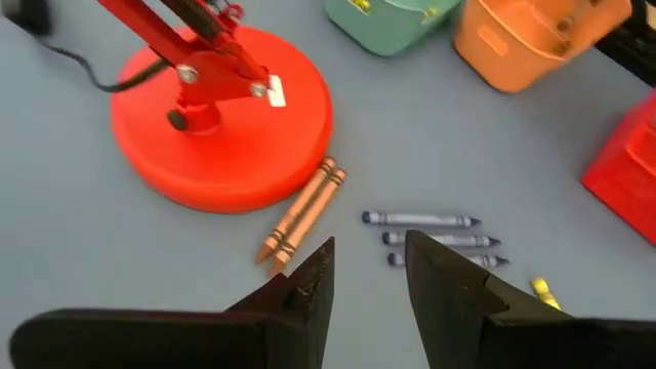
Guess how far the spot at pixel [241, 178] is from the lens. Answer in mm.
It's 205 mm away.

Guess how far the spot at pixel [477, 218] is from the lens. Answer in mm.
It's 256 mm away.

Guess how far the spot at pixel [285, 201] is from the lens. Answer in mm.
It's 230 mm away.

Guess how far the spot at pixel [286, 257] is from the lens. Answer in mm.
It's 208 mm away.

Guess how far the spot at pixel [28, 297] is from the lens. Answer in mm.
It's 179 mm away.

Guess how far the spot at pixel [234, 324] is from the lens. Answer in mm.
It's 35 mm away.

